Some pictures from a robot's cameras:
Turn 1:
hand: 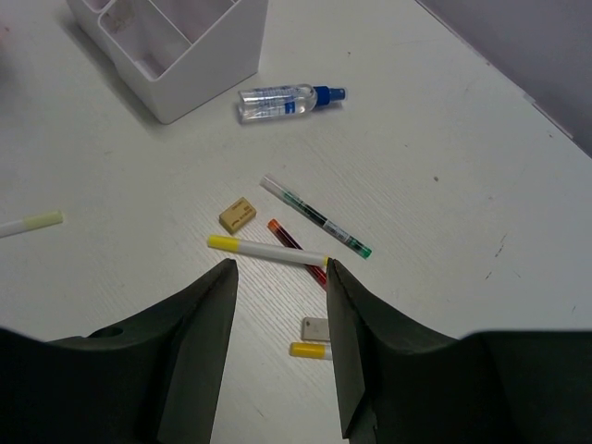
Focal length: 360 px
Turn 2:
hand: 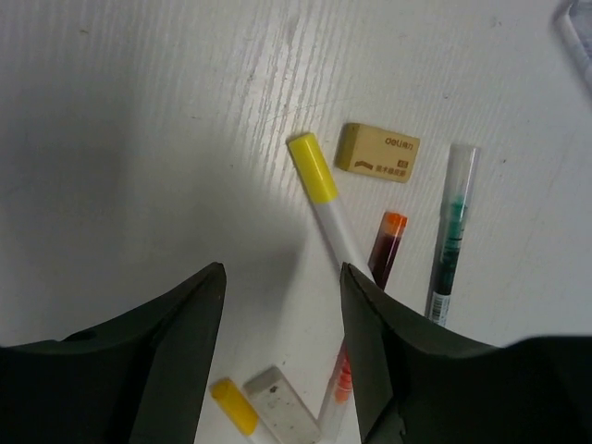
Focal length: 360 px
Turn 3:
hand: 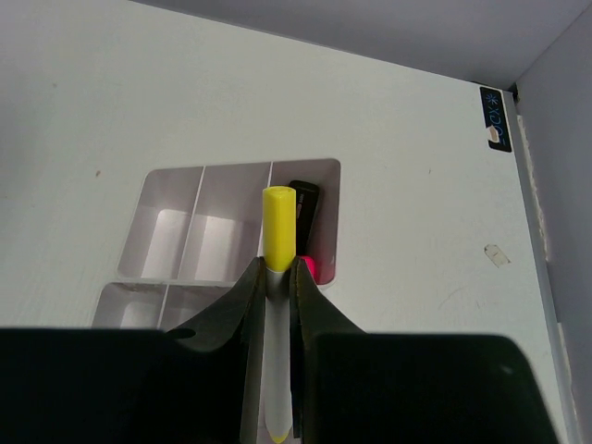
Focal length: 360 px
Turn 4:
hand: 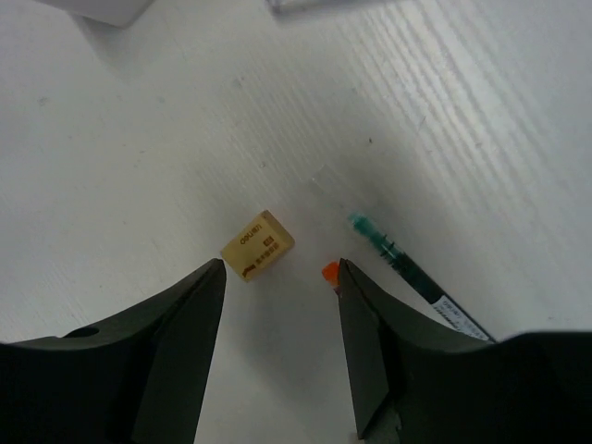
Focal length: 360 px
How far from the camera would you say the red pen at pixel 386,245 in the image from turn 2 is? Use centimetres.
About 18.9 cm from the camera.
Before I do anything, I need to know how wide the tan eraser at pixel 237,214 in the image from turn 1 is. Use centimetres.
It measures about 2.5 cm.
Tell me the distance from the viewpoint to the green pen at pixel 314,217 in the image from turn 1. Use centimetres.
39.1 cm.
